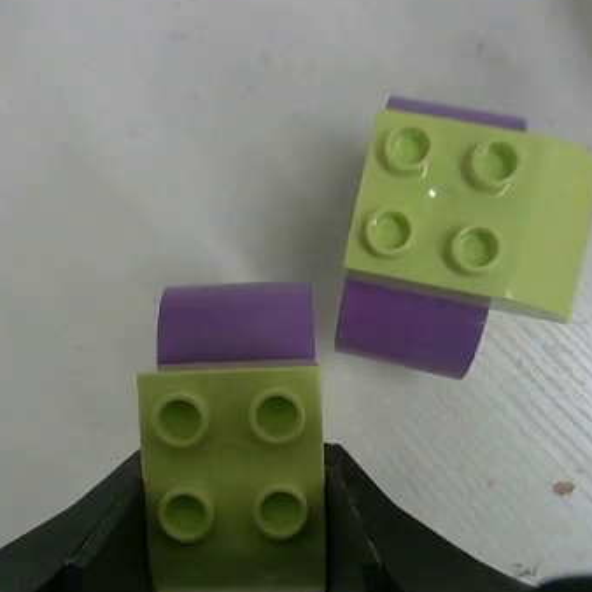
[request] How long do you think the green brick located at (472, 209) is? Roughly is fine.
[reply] 46 millimeters
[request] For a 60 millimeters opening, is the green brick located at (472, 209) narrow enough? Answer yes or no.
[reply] yes
